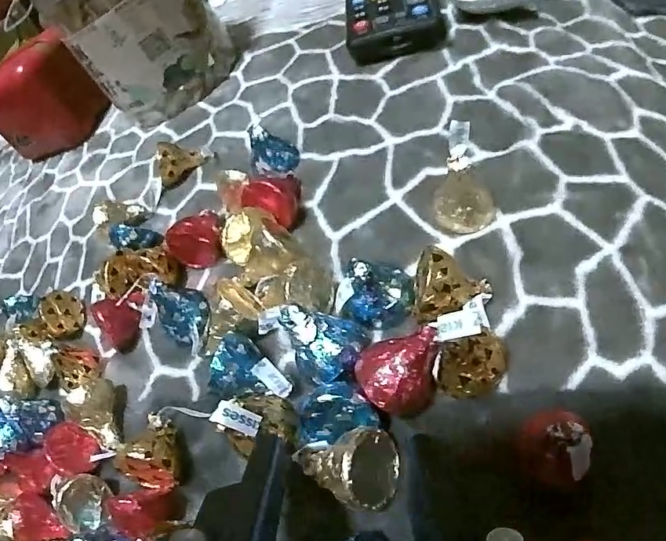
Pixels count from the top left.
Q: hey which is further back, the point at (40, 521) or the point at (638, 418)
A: The point at (40, 521)
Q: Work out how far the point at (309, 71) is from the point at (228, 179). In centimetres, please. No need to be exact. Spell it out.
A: Nine centimetres
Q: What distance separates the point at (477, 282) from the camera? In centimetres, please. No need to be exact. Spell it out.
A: Fourteen centimetres
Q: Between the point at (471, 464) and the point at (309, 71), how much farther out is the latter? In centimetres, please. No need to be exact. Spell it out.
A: Twelve centimetres
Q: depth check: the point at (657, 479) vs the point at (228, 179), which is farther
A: The point at (228, 179)
